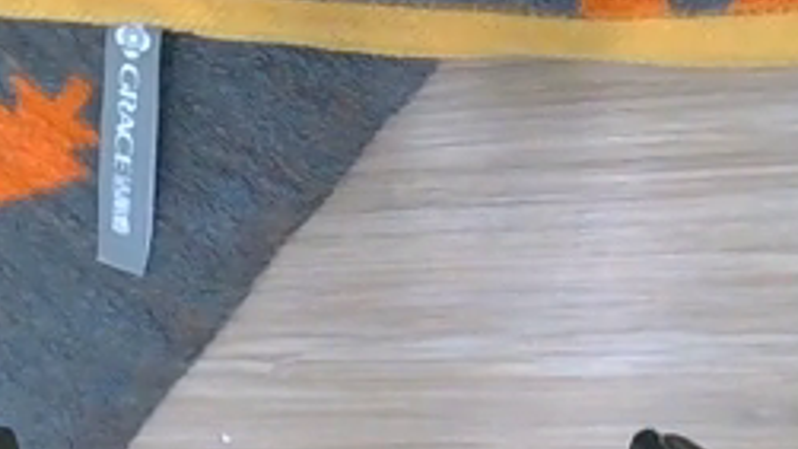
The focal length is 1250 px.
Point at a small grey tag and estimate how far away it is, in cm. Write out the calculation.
Position in the image: (131, 68)
Edge pixels: (123, 268), (134, 26)
Span in pixels = √((134 - 123)² + (268 - 26)²) = 242 px
Actual span ≈ 5.5 cm
Distance = focal length · actual span / span in pixels = 1250 · 5.5 / 242 = 28.4 cm
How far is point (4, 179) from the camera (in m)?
0.285
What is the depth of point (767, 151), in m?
0.243
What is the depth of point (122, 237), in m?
0.281
